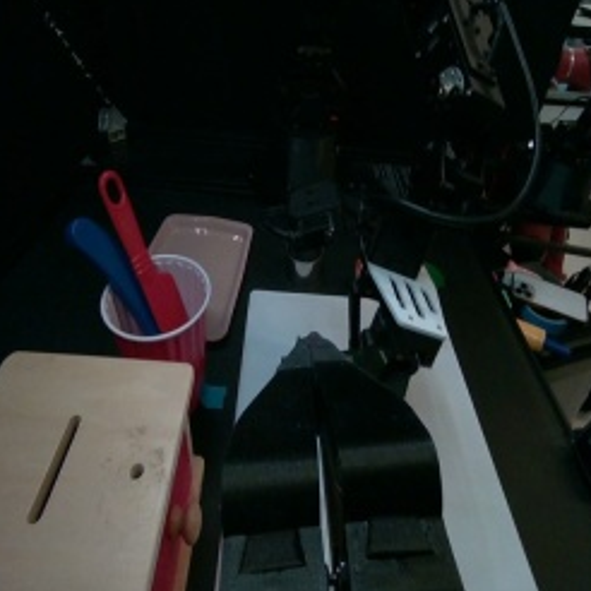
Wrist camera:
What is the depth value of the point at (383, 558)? 7cm
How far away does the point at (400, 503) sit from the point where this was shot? 7cm
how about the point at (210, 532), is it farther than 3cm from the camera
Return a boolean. True
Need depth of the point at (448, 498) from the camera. 7cm
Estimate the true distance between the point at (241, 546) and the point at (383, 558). 3cm
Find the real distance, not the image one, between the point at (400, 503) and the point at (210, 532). 4cm
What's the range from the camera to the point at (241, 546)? 7cm
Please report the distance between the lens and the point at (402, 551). 7cm
